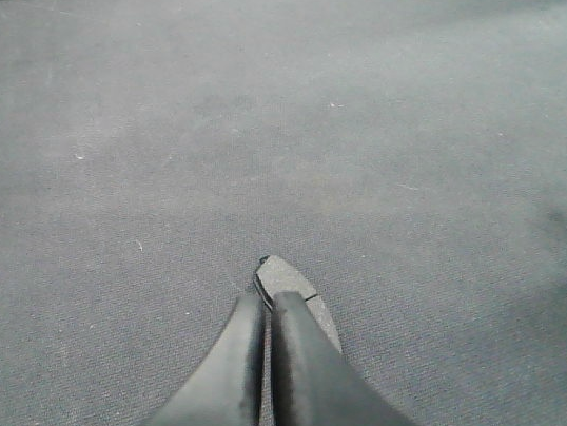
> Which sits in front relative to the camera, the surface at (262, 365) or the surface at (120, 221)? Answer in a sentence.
Comparing how far the surface at (262, 365) and the surface at (120, 221) are from the camera, the nearer is the surface at (262, 365).
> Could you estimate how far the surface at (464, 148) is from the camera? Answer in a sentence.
Looking through the camera, the surface at (464, 148) is about 53.8 centimeters away.
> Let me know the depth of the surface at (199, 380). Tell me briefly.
The surface at (199, 380) sits 8.2 centimeters from the camera.
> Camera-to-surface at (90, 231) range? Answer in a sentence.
The surface at (90, 231) lies at roughly 43.6 centimeters from the camera.
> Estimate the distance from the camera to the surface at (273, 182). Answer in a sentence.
The camera is separated from the surface at (273, 182) by 48.9 centimeters.
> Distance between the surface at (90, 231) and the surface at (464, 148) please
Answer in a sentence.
distance from the surface at (90, 231) to the surface at (464, 148) is roughly 37.1 centimeters
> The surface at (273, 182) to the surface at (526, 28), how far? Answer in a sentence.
The vector from the surface at (273, 182) to the surface at (526, 28) has a length of 49.8 centimeters.
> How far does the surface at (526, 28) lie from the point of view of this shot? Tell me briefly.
The surface at (526, 28) is at a depth of 75.1 centimeters.
